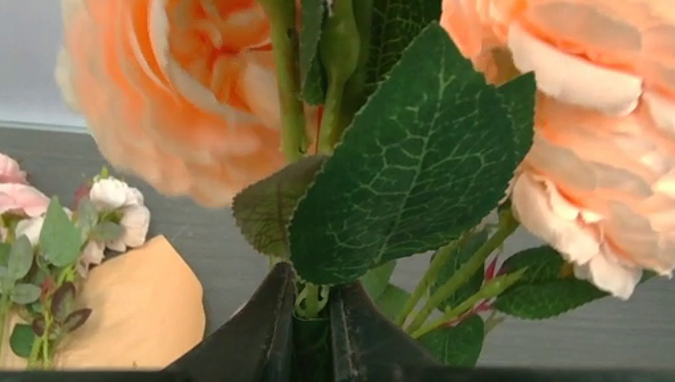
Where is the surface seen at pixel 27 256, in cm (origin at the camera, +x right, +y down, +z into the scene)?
(-27.7, 5.9, 50.0)

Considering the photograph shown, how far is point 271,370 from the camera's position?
79 millimetres

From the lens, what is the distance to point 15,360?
47.2 cm

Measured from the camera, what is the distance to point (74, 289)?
496mm

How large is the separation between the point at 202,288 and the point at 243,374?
0.490 meters

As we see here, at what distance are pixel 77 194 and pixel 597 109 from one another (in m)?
0.540

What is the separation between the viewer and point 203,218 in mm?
617

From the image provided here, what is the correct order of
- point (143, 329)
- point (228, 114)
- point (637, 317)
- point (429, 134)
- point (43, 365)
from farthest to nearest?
point (637, 317), point (143, 329), point (43, 365), point (228, 114), point (429, 134)

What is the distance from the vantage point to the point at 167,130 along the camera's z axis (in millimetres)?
125

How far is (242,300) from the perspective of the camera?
55.0 centimetres

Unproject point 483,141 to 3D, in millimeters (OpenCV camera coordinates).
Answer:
(23, -8, 91)

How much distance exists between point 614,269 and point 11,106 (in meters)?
0.727

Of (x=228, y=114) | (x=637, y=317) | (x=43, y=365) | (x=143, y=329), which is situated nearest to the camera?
(x=228, y=114)

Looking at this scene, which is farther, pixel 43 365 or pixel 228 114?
pixel 43 365

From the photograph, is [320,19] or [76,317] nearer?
[320,19]

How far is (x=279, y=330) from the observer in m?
0.096

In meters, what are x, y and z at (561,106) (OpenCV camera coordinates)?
(0.053, -0.020, 0.137)

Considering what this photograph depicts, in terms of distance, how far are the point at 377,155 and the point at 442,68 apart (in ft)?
0.052

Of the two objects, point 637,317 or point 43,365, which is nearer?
point 43,365

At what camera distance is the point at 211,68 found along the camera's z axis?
12.2cm

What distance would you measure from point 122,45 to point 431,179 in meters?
0.070

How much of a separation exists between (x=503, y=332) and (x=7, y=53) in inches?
24.25

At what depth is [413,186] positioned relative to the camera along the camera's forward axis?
0.305ft
